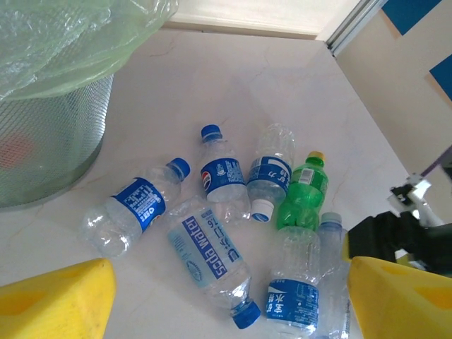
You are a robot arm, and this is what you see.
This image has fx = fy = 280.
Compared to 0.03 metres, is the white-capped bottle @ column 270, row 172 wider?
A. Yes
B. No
A.

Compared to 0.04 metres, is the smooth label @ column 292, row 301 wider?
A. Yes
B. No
A.

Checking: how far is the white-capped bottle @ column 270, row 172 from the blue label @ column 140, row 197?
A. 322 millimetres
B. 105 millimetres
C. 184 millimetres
C.

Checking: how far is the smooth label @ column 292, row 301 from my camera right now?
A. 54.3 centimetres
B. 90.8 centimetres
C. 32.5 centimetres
C.

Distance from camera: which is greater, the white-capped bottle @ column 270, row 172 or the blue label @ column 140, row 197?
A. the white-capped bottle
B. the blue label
A.

